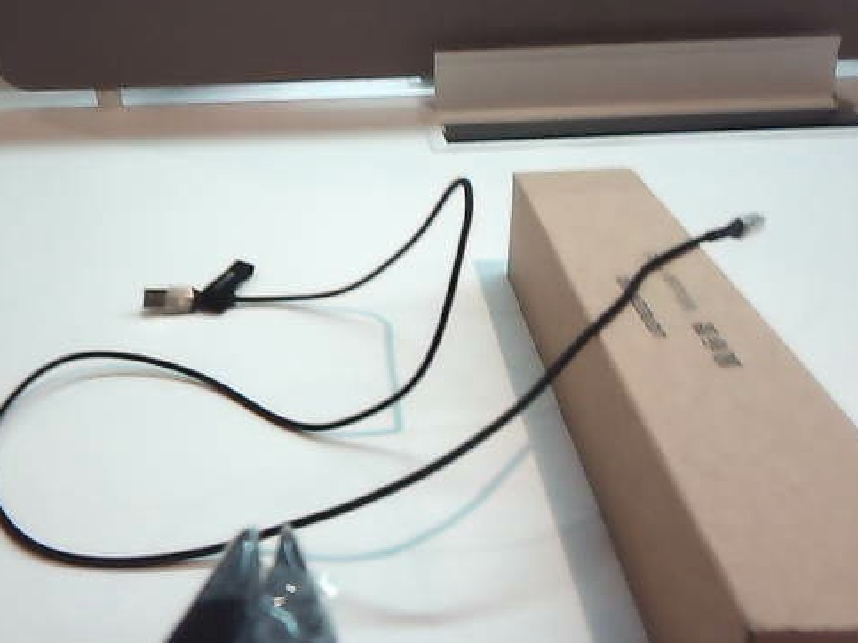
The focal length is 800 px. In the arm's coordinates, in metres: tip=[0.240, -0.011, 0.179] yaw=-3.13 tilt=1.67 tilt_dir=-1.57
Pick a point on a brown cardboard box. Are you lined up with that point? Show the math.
Brown cardboard box: pixel (750, 505)
Where the gripper would land if lowered straight down: below the picture
Offset right in the picture ~ 0.118 m
Offset up in the picture ~ 0.108 m
Picture right, in the arm's axes = (cos(yaw), sin(yaw)) = (cos(-3.13), sin(-3.13)) = (-1.000, -0.012)
Picture up, in the arm's axes = (-sin(yaw), cos(yaw)) = (0.012, -1.000)
Move = offset right * picture right + offset up * picture up = 0.118 * (-1.000, -0.012) + 0.108 * (0.012, -1.000) = (-0.117, -0.109) m
Goal = tip + move = (0.240, -0.011) + (-0.117, -0.109) = (0.123, -0.120) m
Length of the move = sqrt((-0.117)**2 + (-0.109)**2) = 0.160 m
Lined up (within 0.02 m)? 0.160 >= 0.02, so no
